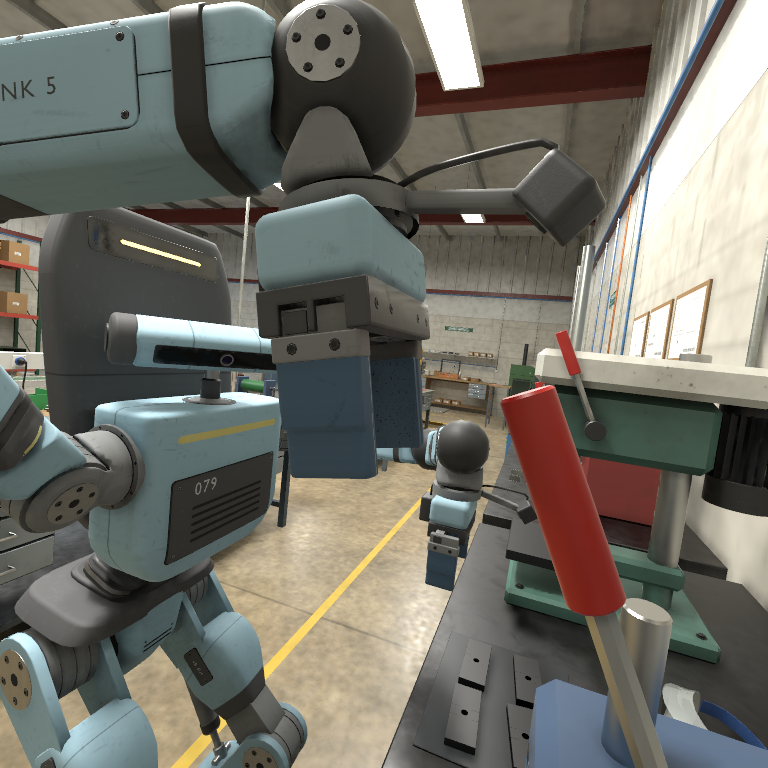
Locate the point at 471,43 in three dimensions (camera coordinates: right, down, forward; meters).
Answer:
(0.744, -2.896, 3.639)

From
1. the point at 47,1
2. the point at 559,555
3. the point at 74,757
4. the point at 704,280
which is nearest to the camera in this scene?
the point at 559,555

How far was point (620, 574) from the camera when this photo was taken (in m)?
0.986

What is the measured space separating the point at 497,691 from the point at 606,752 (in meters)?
0.556

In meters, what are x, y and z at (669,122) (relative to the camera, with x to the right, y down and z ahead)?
(1.945, -1.781, 2.915)

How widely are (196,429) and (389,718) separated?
5.309 ft

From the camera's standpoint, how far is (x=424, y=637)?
222.1 centimetres

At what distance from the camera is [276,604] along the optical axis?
236.4cm

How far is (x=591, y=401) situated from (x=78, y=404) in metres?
1.018

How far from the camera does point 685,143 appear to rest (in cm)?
250.3

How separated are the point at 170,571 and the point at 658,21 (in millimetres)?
5791

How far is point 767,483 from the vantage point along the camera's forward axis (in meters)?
0.875

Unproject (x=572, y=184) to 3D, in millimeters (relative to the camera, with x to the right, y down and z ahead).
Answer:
(67, -71, 153)

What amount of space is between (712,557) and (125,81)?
6.000 ft

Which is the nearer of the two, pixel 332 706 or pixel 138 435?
pixel 138 435

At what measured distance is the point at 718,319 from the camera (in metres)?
1.664

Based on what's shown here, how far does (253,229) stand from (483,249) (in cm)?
720.9

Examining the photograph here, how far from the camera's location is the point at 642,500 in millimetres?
1607

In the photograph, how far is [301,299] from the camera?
0.176 m

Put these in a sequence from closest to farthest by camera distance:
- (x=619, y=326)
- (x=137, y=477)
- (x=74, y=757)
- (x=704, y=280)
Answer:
(x=137, y=477) < (x=74, y=757) < (x=704, y=280) < (x=619, y=326)

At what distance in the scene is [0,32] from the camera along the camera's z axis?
522.3cm

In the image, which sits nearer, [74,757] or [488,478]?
[74,757]

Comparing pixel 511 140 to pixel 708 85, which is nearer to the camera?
pixel 708 85
